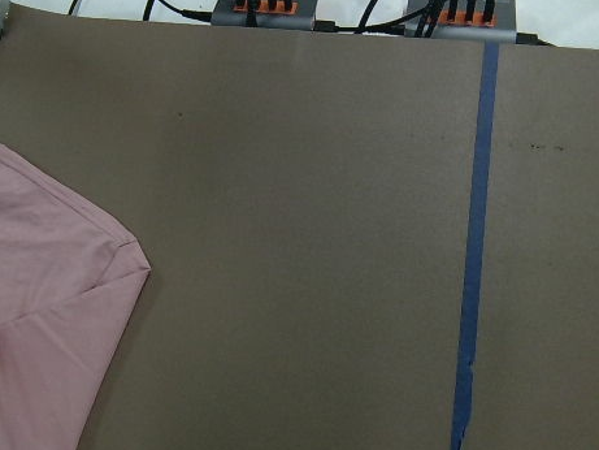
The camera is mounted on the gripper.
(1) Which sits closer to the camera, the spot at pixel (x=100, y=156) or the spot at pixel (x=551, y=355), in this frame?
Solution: The spot at pixel (x=551, y=355).
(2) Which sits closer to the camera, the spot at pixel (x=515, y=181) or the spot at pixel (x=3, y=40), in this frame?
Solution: The spot at pixel (x=515, y=181).
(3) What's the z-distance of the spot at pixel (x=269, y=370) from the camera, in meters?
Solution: 0.376 m.
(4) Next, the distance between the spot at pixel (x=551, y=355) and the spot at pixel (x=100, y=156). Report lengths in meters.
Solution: 0.327 m.
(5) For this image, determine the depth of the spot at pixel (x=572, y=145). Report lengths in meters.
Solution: 0.405 m.
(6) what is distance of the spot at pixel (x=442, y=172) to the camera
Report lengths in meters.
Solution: 0.406 m.
